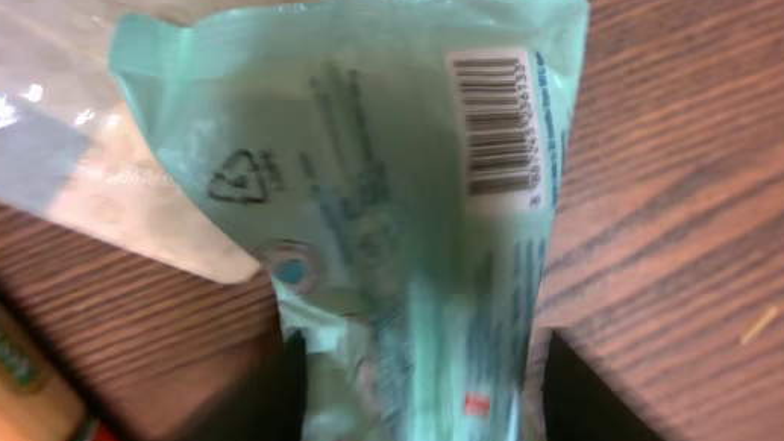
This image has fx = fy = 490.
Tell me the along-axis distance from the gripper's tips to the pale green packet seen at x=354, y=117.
6 mm
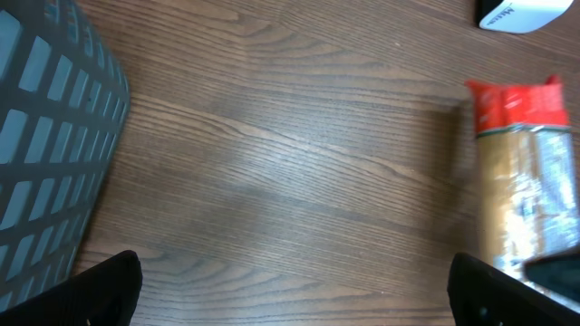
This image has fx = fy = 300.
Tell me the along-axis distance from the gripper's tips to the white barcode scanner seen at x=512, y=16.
342 mm
